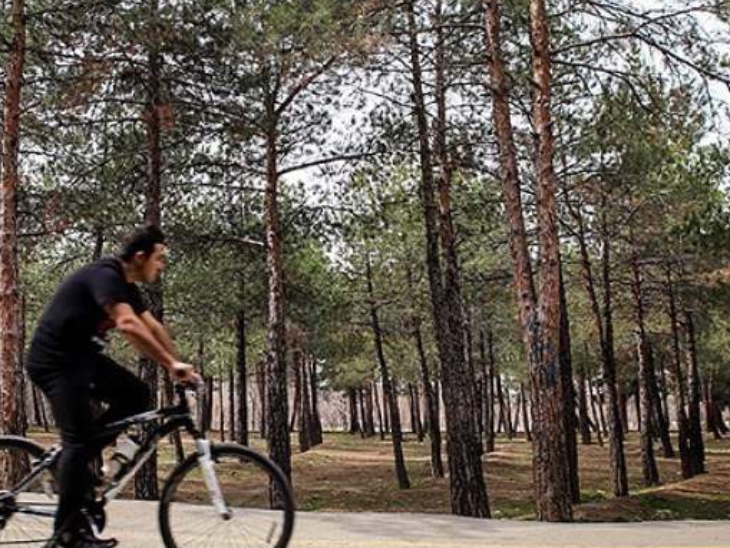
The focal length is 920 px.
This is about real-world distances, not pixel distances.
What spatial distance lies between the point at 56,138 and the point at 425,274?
60.6 feet

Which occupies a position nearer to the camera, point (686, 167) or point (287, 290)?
point (686, 167)

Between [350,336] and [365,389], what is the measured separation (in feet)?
70.0

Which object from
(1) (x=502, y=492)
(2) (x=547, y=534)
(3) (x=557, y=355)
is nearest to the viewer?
(2) (x=547, y=534)

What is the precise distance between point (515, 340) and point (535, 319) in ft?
106

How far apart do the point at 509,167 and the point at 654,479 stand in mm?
19033

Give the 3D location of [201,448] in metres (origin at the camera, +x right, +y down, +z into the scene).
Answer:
(-1.02, 1.09, 5.75)

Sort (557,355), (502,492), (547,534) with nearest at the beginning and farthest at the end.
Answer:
(547,534) < (557,355) < (502,492)

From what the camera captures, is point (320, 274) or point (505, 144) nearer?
point (505, 144)

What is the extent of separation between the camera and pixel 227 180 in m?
21.2

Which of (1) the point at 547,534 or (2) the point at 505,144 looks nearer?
(1) the point at 547,534

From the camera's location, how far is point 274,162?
2009 cm

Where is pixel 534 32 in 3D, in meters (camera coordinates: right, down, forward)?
(2.67, -3.85, 14.84)

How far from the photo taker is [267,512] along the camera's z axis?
6293mm

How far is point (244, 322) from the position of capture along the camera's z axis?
3602 cm

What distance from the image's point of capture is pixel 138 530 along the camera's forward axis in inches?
328

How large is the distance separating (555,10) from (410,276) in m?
17.5

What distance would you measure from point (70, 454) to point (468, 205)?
56.3ft

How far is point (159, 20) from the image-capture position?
16222mm

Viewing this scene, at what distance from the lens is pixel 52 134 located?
1726 centimetres

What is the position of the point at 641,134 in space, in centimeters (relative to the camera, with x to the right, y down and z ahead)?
(463, -237, 1597)

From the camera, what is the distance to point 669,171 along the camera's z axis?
2364 centimetres

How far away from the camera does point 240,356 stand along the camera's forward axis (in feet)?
115
